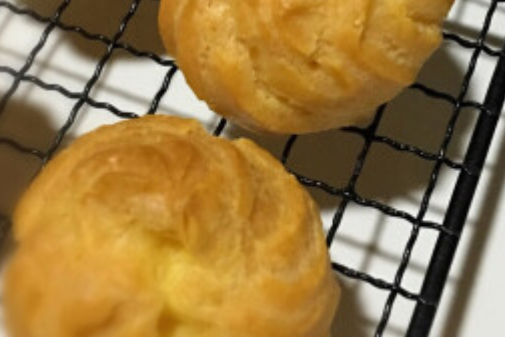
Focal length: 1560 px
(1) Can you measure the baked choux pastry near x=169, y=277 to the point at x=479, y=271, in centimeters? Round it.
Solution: approximately 7 cm
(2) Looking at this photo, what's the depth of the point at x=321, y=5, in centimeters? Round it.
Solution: approximately 28 cm
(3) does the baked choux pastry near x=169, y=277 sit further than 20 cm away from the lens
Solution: yes
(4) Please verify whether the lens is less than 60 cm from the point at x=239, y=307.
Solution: yes
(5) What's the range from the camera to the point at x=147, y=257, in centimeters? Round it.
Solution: approximately 26 cm
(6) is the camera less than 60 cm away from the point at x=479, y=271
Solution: yes
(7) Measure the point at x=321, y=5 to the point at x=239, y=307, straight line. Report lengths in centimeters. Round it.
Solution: approximately 6 cm
